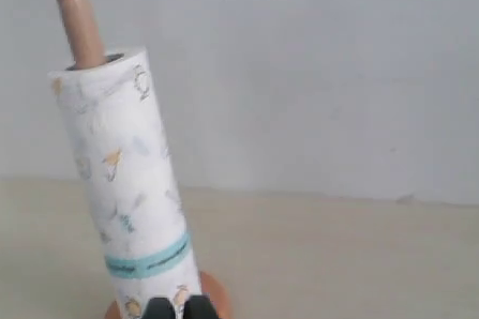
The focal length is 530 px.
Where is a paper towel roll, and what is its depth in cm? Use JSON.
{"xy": [106, 102], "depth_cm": 42.4}
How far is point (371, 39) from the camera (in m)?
0.571
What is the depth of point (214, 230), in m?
0.703
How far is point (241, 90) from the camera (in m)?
0.692
